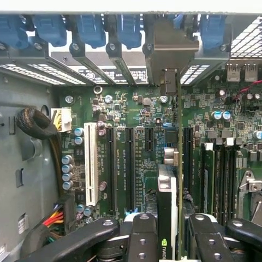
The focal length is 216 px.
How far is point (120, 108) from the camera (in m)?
0.228
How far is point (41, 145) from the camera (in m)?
0.197
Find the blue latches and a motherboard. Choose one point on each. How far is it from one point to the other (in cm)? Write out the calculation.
Blue latches: pixel (92, 27), depth ≈ 10.3 cm
Motherboard: pixel (146, 109), depth ≈ 22.8 cm
Offset across the image ≈ 3.3 cm
Depth offset = 22.8 - 10.3 = 12.5 cm
Total distance = √(offset across the image² + depth offset²) = √(3.3² + 12.5²) = 12.9 cm
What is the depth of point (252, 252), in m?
0.089
